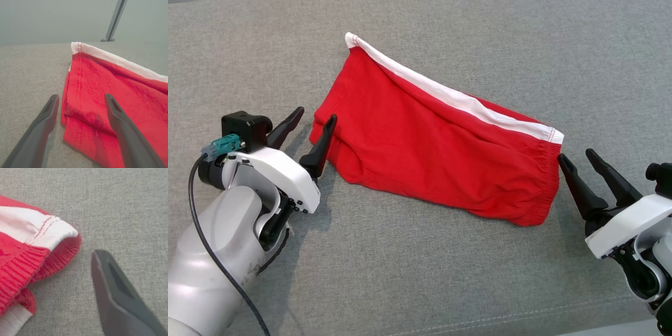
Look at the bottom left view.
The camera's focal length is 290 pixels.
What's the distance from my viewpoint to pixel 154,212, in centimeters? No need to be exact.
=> Maybe 18 centimeters.
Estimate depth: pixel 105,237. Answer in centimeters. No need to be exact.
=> It's 17 centimeters away.
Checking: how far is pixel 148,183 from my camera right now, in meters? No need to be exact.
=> Approximately 0.19 meters.
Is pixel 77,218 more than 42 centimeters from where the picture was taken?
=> No
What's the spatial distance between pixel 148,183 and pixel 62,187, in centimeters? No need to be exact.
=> Somewhere around 6 centimeters.
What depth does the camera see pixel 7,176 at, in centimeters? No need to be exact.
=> Approximately 23 centimeters.
